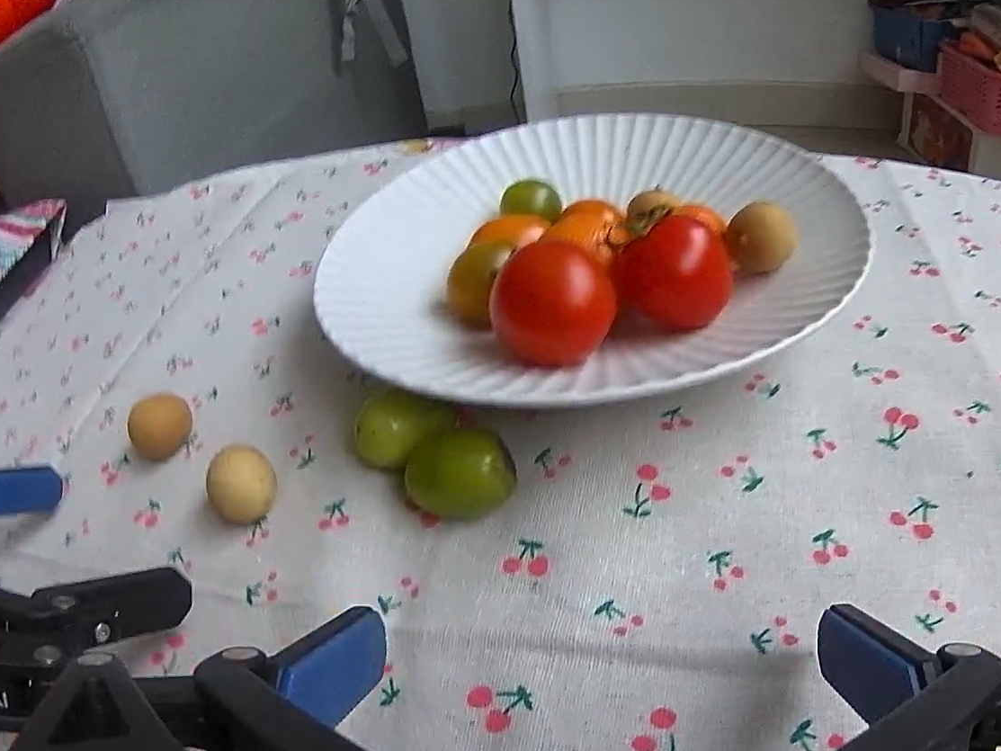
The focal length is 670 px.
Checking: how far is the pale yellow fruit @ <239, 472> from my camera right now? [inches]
Approx. 7.6 in.
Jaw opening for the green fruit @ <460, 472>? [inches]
Approx. 1.3 in.
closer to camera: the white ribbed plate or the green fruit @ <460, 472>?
The green fruit.
